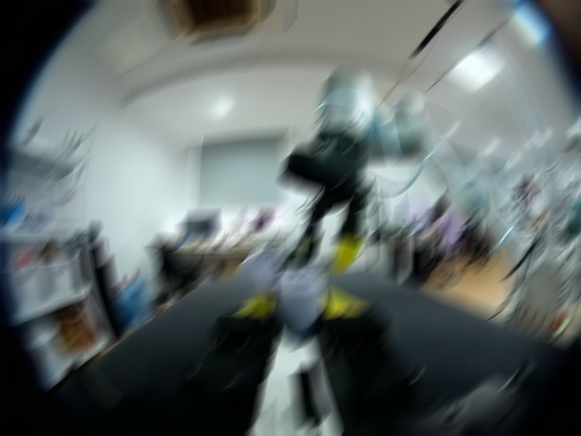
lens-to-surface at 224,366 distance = 0.05 m
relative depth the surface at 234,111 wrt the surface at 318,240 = 1.79 m
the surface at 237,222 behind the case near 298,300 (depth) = 2.74 m
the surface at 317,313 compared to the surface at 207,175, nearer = the surface at 317,313
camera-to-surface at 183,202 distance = 2.78 m
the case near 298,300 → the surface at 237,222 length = 2.90 m
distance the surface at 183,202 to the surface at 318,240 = 3.18 m
